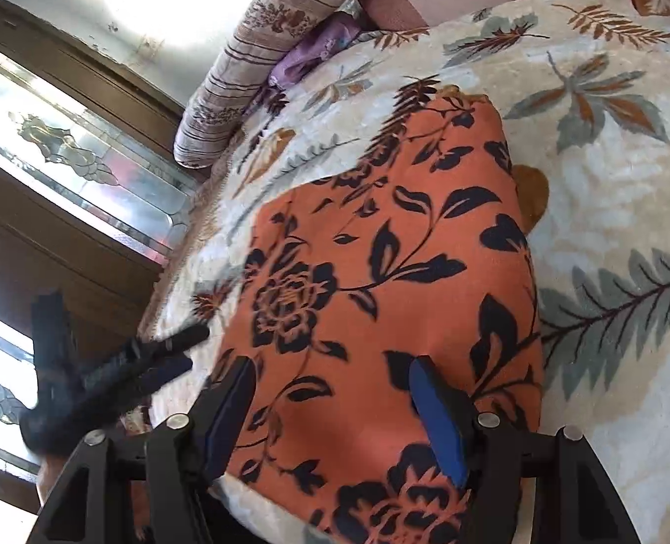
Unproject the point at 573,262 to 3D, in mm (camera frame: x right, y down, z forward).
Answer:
(135, -6, 135)

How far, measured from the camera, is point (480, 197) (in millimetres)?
137

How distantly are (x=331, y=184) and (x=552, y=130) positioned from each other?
19.4cm

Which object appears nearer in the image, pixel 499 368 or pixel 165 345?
pixel 499 368

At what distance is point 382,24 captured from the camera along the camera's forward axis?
44.8 centimetres

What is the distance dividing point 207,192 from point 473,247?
2.155ft

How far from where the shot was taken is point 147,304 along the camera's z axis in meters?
0.881

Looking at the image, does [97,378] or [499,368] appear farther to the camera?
[97,378]

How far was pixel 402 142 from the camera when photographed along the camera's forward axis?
203 millimetres

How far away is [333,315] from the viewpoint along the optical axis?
0.173 metres

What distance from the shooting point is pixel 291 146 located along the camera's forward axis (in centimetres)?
45.1

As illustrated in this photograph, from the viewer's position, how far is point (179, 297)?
0.476 m

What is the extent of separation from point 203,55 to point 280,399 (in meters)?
1.184

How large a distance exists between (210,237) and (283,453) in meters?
0.451

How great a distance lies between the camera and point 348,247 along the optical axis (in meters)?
0.192

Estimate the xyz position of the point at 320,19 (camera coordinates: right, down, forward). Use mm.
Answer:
(-24, -455, 411)

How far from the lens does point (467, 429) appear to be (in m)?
0.071

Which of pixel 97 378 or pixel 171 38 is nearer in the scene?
pixel 97 378

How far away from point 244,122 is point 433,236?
2.228 feet

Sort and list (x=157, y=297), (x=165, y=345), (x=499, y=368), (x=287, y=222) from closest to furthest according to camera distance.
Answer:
(x=499, y=368)
(x=165, y=345)
(x=287, y=222)
(x=157, y=297)

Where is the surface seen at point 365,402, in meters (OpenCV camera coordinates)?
(0.014, 0.058, 0.128)

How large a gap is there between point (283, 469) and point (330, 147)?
0.362 metres

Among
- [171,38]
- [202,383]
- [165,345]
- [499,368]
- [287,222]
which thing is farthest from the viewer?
[171,38]
